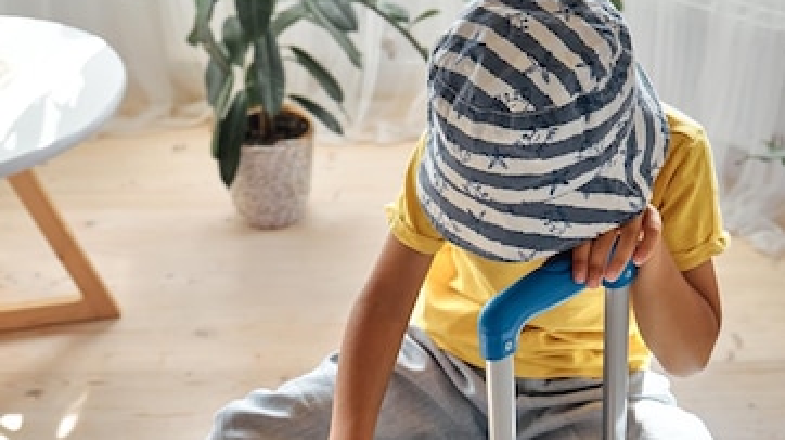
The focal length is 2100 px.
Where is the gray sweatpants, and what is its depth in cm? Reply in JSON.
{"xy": [567, 436], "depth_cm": 214.1}
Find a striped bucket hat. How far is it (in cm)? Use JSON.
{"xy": [536, 122], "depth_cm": 179.5}
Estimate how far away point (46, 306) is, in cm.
352.1
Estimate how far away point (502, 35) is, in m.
1.813
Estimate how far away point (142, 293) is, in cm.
362.9
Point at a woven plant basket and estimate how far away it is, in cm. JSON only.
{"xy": [274, 183], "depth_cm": 375.0}
